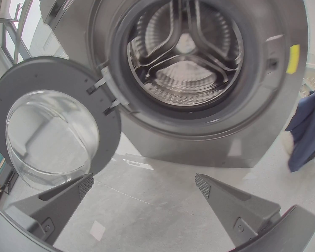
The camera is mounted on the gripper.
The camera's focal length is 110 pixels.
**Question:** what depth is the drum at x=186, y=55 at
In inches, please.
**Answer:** Approximately 16.7in.

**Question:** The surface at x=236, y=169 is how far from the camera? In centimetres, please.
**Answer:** Approximately 45.0cm.

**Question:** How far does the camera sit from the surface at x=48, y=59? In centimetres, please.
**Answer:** Approximately 15.2cm.

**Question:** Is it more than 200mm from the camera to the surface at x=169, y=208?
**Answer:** Yes.

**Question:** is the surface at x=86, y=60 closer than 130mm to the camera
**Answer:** No.

